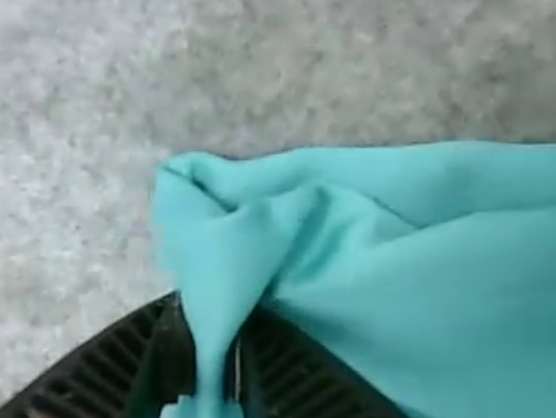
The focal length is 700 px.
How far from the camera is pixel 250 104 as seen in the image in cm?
11.3

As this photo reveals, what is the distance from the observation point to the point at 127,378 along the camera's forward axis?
0.328 feet

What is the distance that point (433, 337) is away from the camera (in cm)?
12.2

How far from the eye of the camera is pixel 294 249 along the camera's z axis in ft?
0.38

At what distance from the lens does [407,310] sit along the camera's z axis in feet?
0.39

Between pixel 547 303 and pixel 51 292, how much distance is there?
8.6 centimetres

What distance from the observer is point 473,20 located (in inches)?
4.29

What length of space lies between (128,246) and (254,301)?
0.083 feet

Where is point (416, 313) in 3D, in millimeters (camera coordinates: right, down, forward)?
(23, 17, 120)

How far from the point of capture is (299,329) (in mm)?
113

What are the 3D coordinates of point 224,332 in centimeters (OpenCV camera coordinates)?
(-0.9, 2.0, 11.5)

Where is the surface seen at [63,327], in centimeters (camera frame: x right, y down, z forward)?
(-4.0, 2.2, 13.1)

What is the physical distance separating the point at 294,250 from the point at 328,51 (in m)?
0.03

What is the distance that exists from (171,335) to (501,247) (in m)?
0.05

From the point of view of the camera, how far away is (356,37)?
0.11m

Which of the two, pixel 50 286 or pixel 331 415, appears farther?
pixel 50 286

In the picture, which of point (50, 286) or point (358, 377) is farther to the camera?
point (50, 286)

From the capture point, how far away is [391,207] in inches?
4.48

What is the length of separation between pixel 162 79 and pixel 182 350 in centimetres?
4.3
